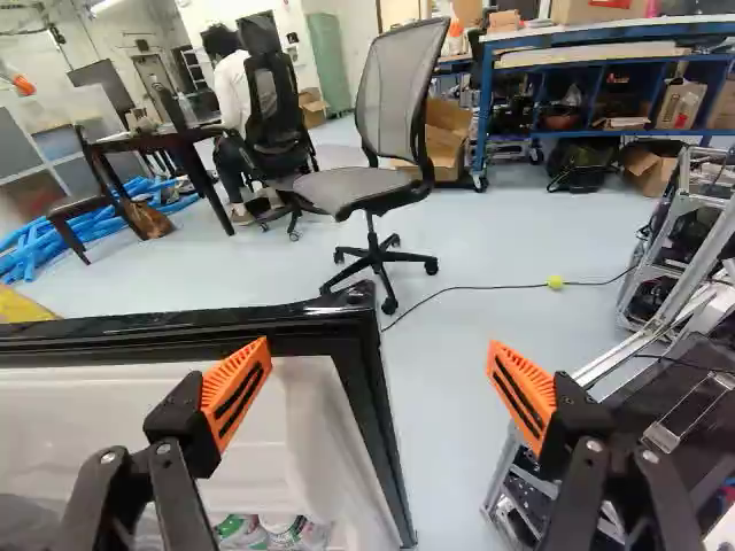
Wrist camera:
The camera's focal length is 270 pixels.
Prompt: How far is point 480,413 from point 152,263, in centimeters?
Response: 238.3 centimeters

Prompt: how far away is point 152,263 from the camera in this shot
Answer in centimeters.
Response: 200.8 centimeters

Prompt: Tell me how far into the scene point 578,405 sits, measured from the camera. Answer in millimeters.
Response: 117 millimeters

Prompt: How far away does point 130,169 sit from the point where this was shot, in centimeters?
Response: 306.7 centimeters

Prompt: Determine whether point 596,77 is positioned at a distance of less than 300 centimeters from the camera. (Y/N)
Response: Y

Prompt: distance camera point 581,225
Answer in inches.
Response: 65.9 inches

